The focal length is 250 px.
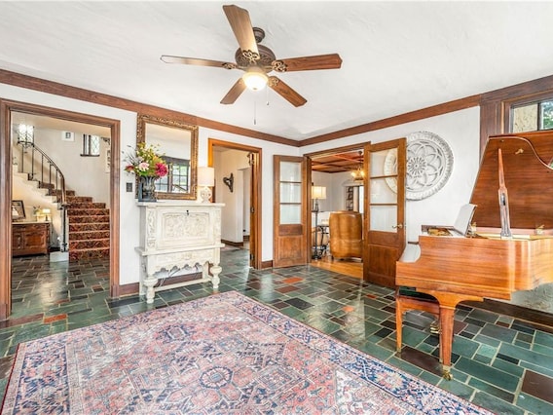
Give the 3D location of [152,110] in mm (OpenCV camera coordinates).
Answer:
(-1769, -1391, 3718)

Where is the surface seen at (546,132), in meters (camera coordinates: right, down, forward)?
(1.87, -0.51, 1.62)

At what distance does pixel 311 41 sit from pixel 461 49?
1355mm

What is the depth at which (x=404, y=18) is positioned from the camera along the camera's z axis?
1.82 m

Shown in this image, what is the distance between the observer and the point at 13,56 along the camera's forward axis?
2579 mm

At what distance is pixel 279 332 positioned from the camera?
2401 millimetres

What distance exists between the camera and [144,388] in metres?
1.70

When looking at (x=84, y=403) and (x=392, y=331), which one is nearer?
(x=84, y=403)

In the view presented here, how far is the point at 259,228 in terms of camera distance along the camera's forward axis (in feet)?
16.1

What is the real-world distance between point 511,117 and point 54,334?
17.5 ft

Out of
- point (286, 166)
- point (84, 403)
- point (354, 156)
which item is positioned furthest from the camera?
point (354, 156)

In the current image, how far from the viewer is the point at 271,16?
1.84 m

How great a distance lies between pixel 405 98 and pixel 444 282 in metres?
2.49

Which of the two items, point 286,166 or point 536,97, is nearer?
point 536,97

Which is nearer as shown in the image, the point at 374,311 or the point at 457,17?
the point at 457,17

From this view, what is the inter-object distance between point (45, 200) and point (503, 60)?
908 centimetres

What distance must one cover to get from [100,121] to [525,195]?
4703 mm

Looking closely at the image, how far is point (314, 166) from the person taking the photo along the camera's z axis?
840cm

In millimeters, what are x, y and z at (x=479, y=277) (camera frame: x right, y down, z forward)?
(1371, 470, 1611)

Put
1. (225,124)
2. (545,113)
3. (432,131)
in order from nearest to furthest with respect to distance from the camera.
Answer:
(545,113) → (432,131) → (225,124)

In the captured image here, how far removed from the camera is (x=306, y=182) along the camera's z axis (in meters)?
5.30

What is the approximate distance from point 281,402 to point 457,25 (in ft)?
9.71

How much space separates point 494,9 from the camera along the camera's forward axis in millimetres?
1678
